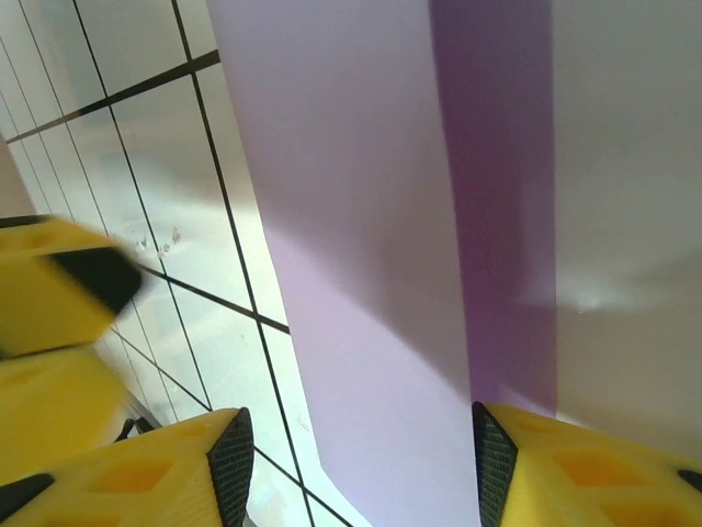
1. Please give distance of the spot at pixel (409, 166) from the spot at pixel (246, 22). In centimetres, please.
~6.7 centimetres
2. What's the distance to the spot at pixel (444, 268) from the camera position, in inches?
~3.9 inches
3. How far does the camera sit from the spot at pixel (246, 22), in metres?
~0.121 metres
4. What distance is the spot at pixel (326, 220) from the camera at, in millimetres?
~128 millimetres
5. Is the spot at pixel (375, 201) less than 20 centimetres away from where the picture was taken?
yes
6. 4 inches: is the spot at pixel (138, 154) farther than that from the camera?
yes
